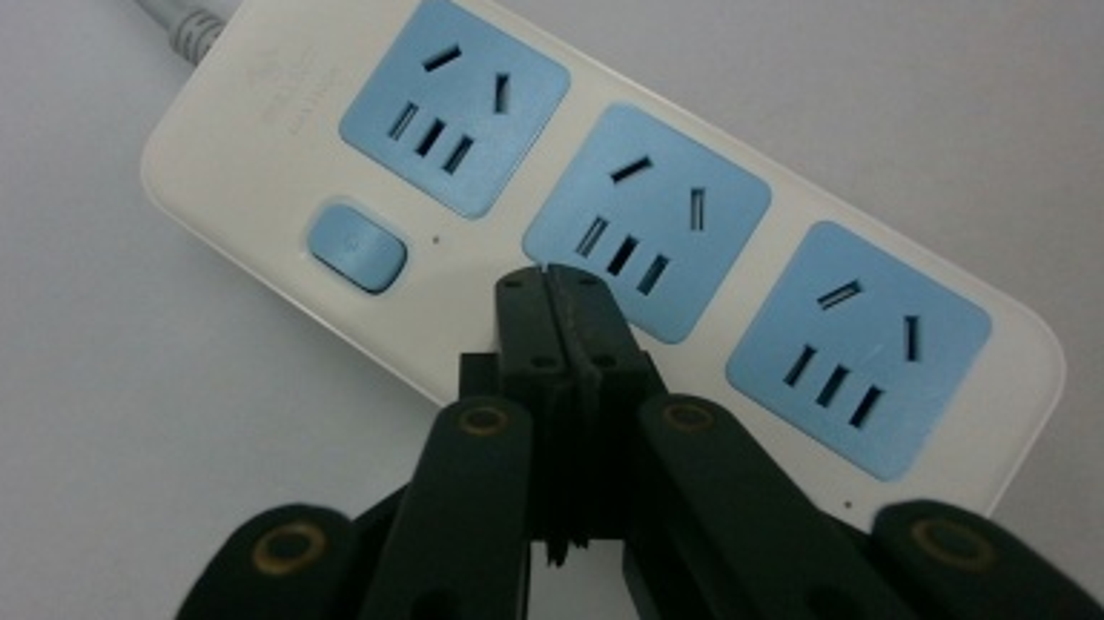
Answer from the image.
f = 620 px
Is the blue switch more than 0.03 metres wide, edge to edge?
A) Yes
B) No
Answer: B)
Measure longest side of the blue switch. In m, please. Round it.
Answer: 0.02 metres
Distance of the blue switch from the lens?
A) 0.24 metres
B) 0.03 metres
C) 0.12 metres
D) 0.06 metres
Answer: C)
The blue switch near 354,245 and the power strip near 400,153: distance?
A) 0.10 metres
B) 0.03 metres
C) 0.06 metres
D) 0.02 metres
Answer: D)
